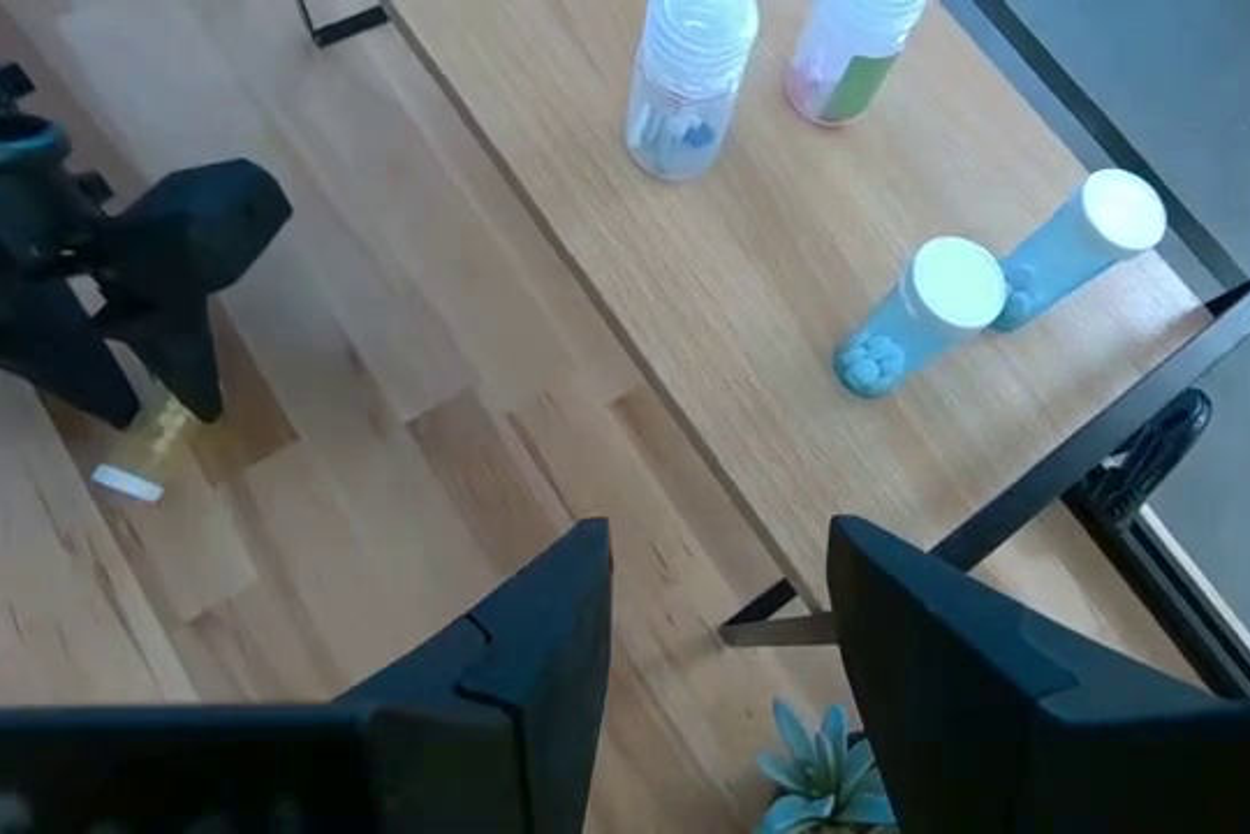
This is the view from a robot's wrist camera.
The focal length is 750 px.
<question>Tell me the coordinates of the white-capped bottle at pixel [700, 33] in the camera's frame of reference, where the axes are x right, y down, z forward, in metres.</question>
<answer>(0.011, -0.109, 0.211)</answer>
